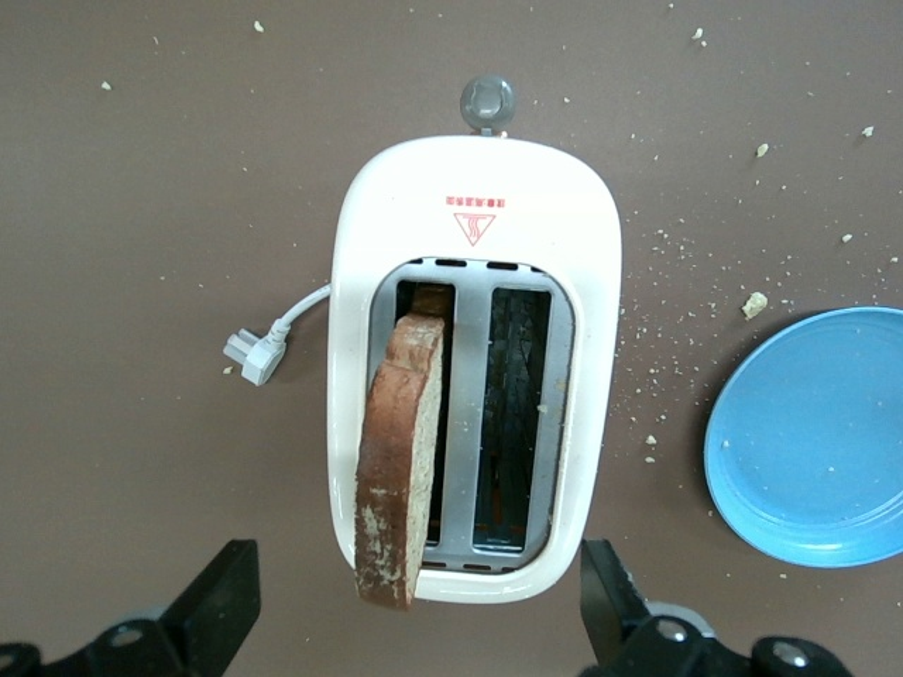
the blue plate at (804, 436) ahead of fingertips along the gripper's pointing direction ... 24 cm.
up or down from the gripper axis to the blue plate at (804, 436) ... Down.
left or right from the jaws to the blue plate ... Right.
